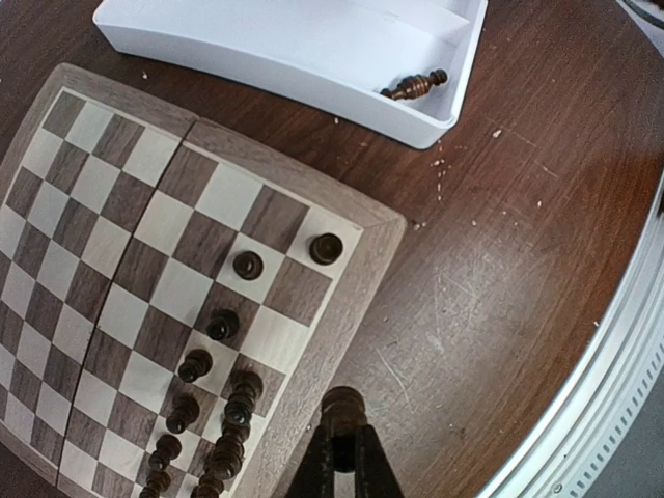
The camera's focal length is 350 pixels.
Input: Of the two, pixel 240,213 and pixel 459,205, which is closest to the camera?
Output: pixel 240,213
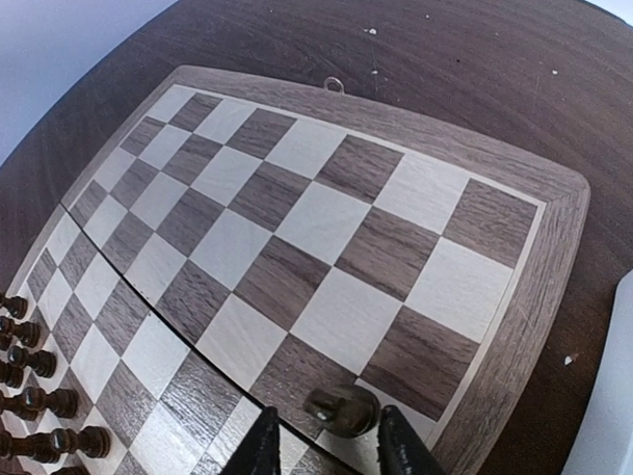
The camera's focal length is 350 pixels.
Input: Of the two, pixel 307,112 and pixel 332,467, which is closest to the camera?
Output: pixel 332,467
